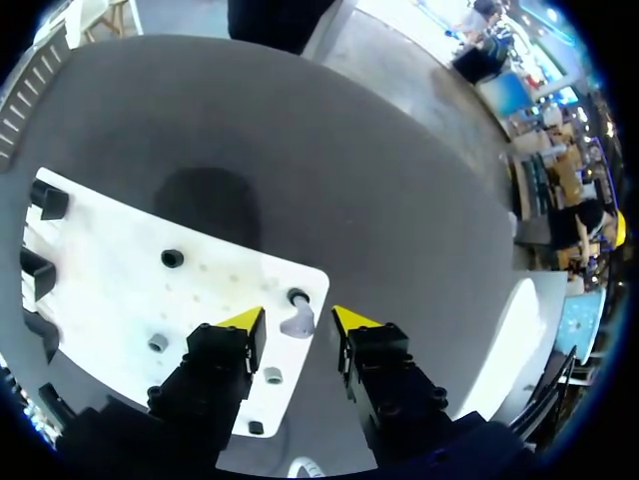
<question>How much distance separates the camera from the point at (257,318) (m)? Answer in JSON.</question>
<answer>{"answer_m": 0.089}</answer>
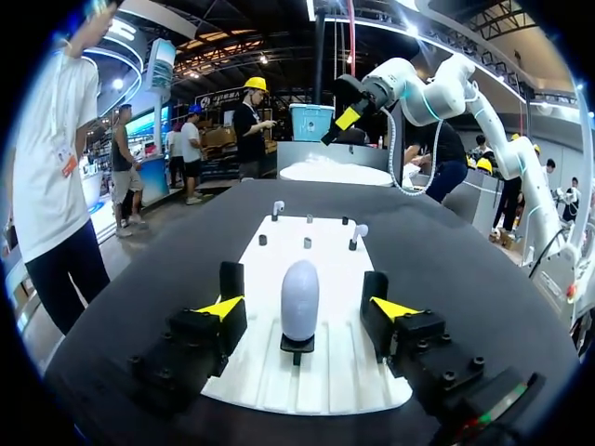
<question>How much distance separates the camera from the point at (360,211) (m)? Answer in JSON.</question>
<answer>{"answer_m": 0.409}</answer>
